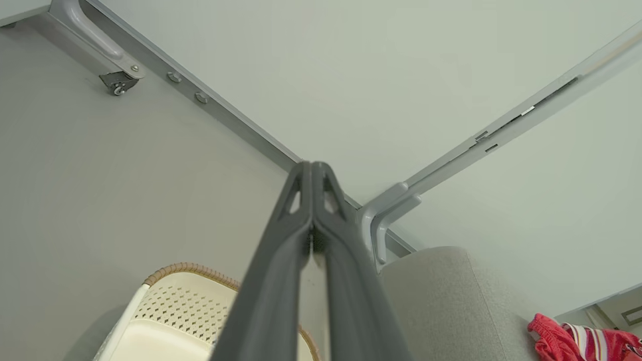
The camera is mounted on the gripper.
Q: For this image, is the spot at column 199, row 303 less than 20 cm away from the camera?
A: no
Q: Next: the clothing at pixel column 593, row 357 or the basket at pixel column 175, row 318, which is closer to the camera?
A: basket
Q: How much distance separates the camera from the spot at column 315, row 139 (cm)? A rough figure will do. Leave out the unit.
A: 89
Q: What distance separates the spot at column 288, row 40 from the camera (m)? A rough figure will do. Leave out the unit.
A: 0.72
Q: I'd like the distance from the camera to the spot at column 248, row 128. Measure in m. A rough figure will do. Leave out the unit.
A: 0.95
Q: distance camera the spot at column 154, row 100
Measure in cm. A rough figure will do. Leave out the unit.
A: 74
